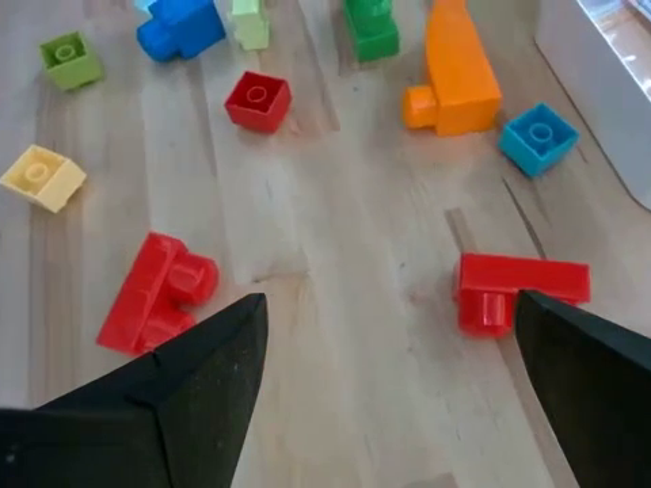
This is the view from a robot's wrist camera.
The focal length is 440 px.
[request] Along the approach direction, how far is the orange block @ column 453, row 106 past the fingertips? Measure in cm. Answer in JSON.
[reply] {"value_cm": 18.5}
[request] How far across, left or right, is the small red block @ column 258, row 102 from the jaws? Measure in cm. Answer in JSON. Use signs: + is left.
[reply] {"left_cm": 7.8}
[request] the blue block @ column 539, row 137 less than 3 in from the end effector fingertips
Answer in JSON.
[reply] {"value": false}
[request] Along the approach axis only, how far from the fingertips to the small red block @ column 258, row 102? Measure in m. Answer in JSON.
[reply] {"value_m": 0.207}
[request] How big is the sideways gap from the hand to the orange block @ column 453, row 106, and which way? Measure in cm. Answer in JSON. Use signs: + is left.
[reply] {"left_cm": -4.6}
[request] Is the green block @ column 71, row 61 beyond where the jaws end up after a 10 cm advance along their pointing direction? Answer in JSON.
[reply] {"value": true}
